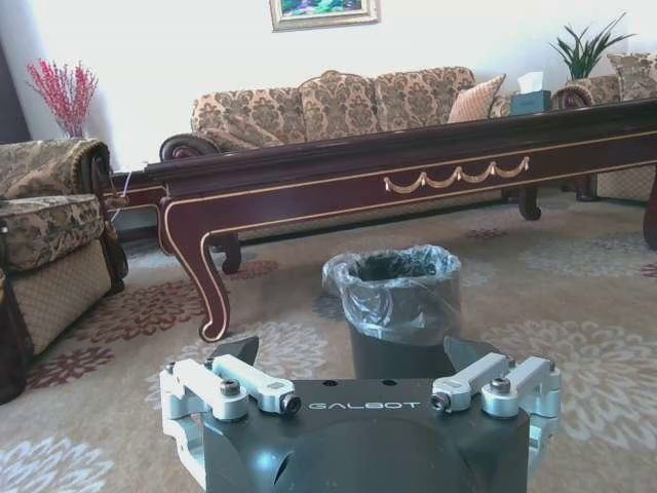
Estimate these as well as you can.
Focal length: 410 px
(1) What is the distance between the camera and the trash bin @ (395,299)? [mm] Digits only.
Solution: 668
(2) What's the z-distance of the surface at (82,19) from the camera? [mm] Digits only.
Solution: 2714
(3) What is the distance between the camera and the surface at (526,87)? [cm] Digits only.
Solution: 158.3
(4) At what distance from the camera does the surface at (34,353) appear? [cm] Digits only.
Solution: 110.5
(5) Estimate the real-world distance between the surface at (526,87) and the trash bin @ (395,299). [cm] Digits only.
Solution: 134.3
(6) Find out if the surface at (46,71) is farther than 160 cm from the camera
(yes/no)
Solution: Yes
